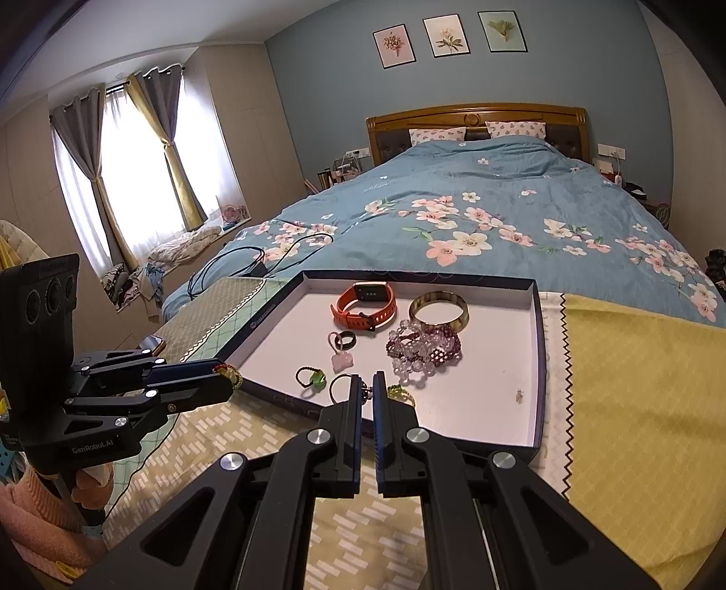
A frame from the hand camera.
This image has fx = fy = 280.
Distance between the point at (264, 200) and the point at (404, 275) please
(in centimetres) Answer: 258.6
Measure the point at (282, 193) to the point at (204, 298), straight line. (in centimetres) Answer: 249.3
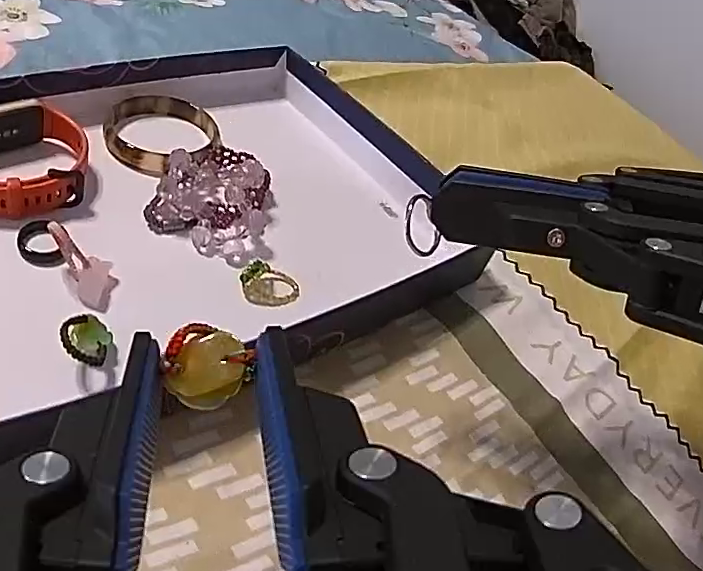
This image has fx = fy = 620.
Distance between the point at (401, 240) and the point at (322, 186) please
(in centimetres) Answer: 5.3
Measure the point at (672, 371) to the point at (164, 529), straight line. (in centimetres) Answer: 26.8
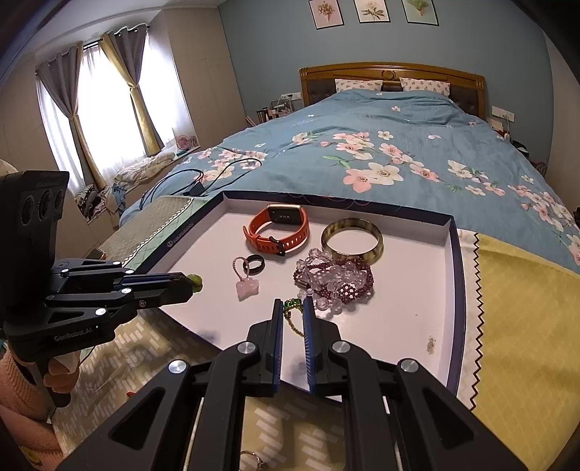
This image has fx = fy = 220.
Distance between the point at (316, 137) and the point at (108, 181) please
(in centimetres) Answer: 224.2
Measure the point at (121, 161) to the point at (146, 165), straight line. (in centimetres) Answer: 42.5
